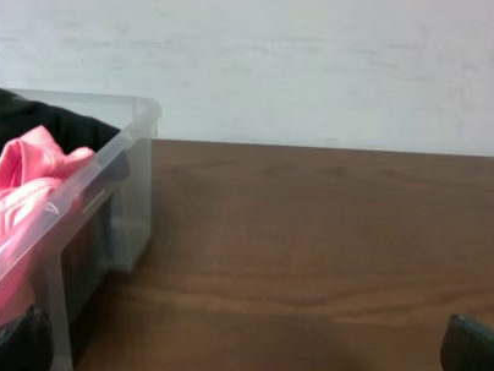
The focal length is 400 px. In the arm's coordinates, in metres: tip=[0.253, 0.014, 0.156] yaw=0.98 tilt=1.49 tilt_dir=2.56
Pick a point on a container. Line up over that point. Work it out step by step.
Container: pixel (109, 232)
Where the gripper would land: below the picture
Gap right in the picture ≈ -0.118 m
Gap up in the picture ≈ 0.209 m
Picture right, in the arm's axes = (cos(yaw), sin(yaw)) = (cos(0.98), sin(0.98)) = (0.557, 0.830)
Picture up, in the arm's axes = (-sin(yaw), cos(yaw)) = (-0.830, 0.557)
Move = gap right × picture right + gap up × picture up = -0.118 × (0.557, 0.830) + 0.209 × (-0.830, 0.557) = (-0.239, 0.018) m
Target = tip + move = (0.253, 0.014) + (-0.239, 0.018) = (0.014, 0.032) m
Distance to move = √((-0.239)² + 0.018²) = 0.240 m
Lined up before the move (within 0.02 m)? 0.240 ≥ 0.02, so no
